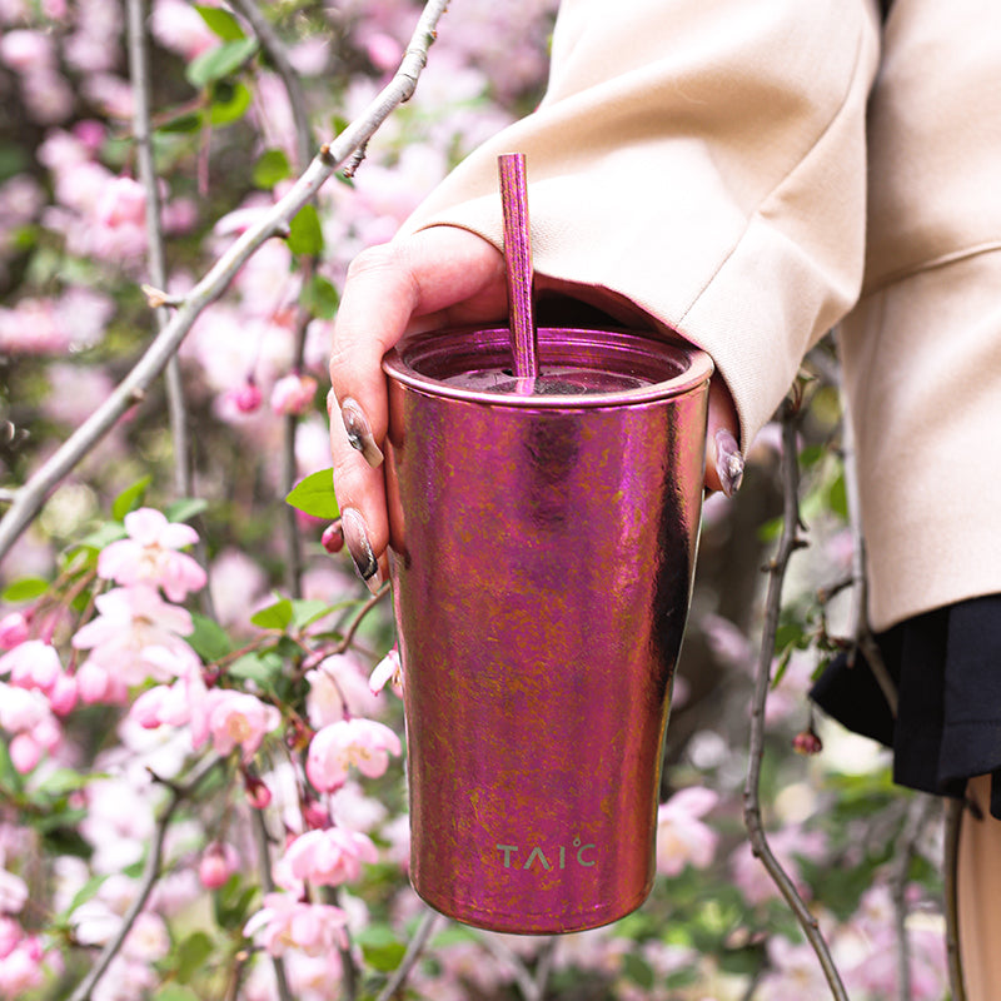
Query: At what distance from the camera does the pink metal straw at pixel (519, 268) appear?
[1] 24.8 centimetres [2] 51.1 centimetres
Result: [2]
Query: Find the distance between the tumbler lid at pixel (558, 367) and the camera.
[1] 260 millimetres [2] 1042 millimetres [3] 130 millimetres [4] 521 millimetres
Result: [4]
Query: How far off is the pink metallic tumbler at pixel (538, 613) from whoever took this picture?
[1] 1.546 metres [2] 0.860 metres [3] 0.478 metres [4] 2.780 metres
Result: [3]
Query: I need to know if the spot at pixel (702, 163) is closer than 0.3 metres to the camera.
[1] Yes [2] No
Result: [2]
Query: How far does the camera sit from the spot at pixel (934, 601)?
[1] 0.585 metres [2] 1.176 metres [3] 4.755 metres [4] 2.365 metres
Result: [1]
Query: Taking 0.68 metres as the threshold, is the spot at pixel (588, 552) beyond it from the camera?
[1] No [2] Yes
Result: [1]
